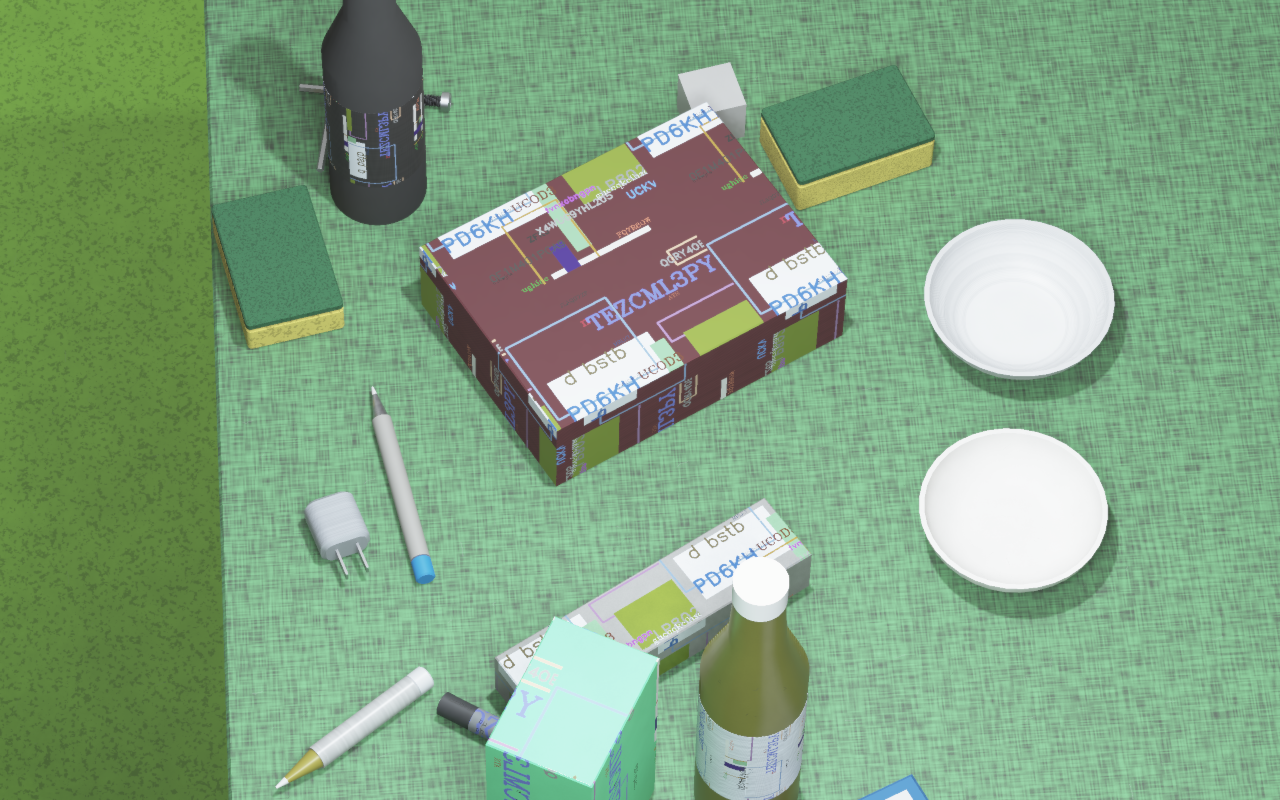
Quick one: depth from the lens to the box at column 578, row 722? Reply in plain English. I'd say 2.58 m.
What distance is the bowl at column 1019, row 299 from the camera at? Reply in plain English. Depth: 2.92 m.
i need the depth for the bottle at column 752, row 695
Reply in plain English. Roughly 2.59 m from the viewpoint.
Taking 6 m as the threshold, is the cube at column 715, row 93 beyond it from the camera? No
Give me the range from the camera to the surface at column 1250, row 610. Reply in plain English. Close to 2.80 m.
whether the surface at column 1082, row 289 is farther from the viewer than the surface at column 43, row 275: No
